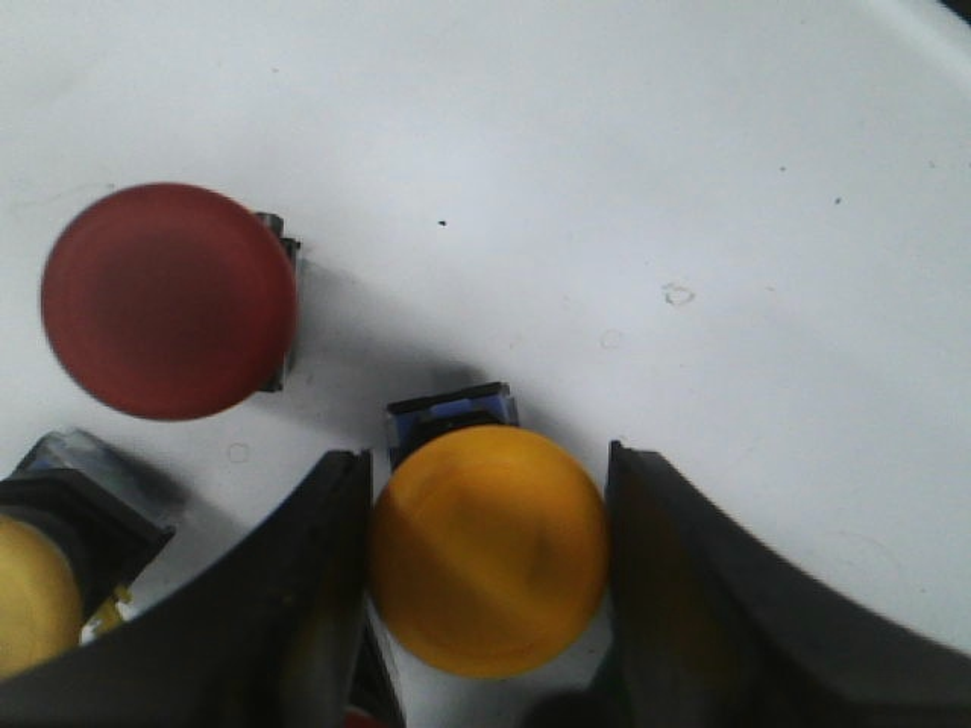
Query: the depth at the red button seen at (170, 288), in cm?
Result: 11.6
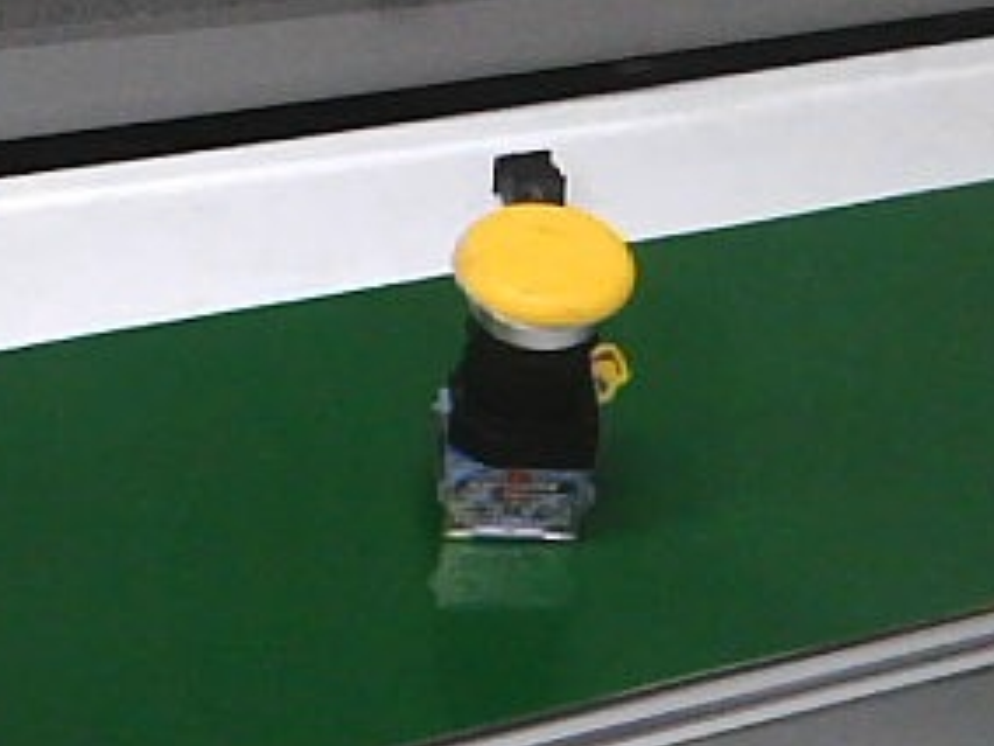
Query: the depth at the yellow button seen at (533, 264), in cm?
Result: 35.9
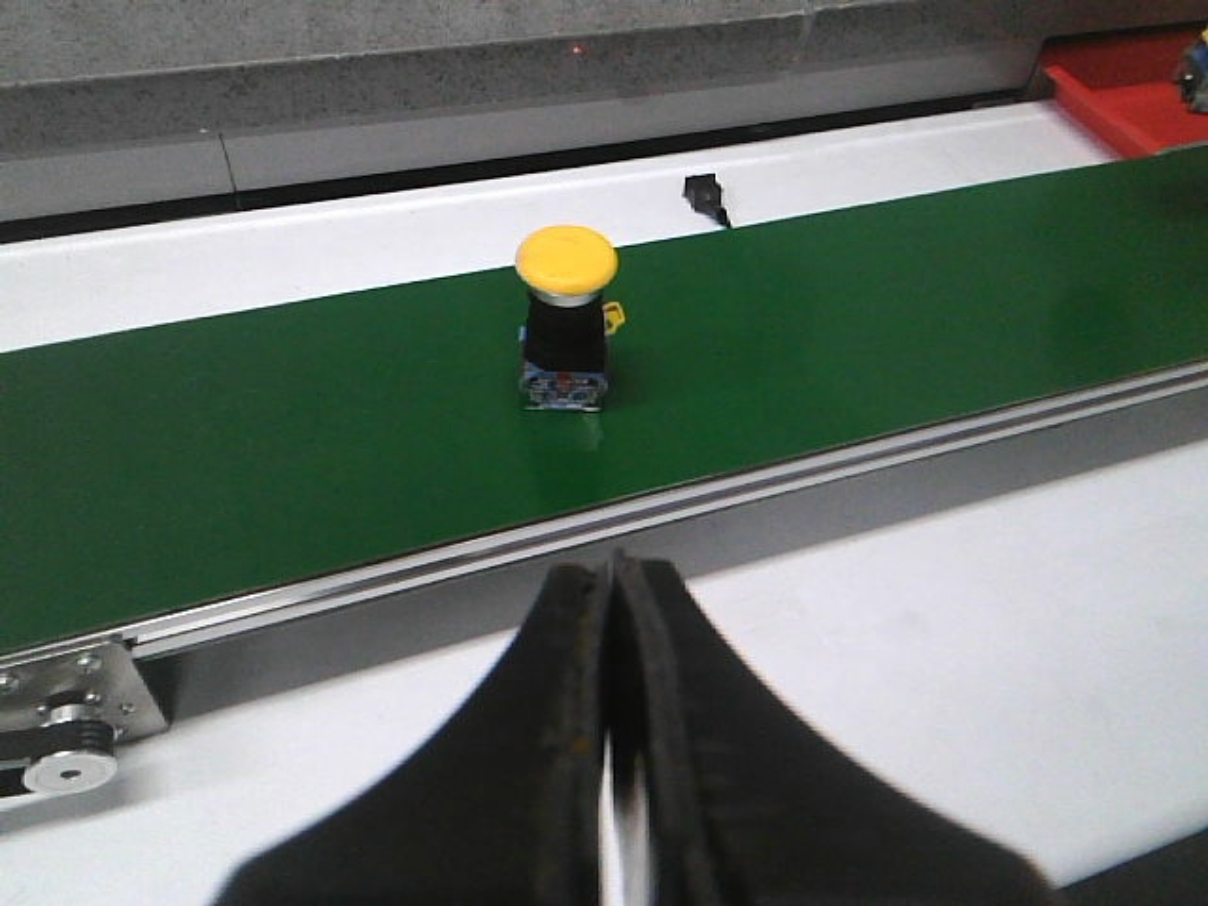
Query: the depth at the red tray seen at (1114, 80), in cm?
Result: 72.9
